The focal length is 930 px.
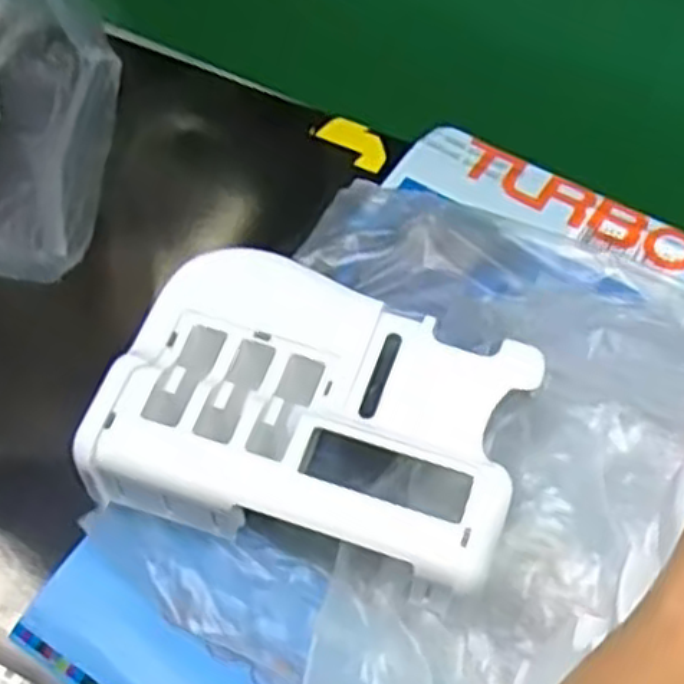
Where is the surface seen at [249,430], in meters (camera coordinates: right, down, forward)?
(-0.040, 0.038, 0.397)

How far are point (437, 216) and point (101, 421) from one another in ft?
0.69

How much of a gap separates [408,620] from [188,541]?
10.5 cm

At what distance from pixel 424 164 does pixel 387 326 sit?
0.15 meters

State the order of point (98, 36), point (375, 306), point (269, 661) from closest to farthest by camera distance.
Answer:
point (269, 661) → point (375, 306) → point (98, 36)

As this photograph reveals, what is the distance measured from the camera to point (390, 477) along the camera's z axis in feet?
1.40

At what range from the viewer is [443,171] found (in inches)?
21.16

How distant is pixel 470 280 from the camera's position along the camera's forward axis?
489mm

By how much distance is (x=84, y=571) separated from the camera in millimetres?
416

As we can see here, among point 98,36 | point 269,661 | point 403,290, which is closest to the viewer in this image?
point 269,661

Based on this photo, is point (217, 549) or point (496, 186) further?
point (496, 186)

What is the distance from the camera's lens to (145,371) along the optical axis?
409 mm

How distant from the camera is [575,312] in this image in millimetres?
436

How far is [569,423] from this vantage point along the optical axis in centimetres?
43.9

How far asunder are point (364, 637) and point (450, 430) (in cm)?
9.6

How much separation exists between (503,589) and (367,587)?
6.0 centimetres

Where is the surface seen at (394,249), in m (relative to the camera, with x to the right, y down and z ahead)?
(0.028, -0.049, 0.498)

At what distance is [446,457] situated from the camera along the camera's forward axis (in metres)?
0.39

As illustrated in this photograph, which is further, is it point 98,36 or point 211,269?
point 98,36

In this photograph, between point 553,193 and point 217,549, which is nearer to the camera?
point 217,549

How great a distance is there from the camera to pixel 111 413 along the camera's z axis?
0.39 m

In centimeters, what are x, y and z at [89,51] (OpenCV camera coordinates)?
(-14.7, -16.9, 55.6)

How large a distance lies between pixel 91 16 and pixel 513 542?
1.262 ft
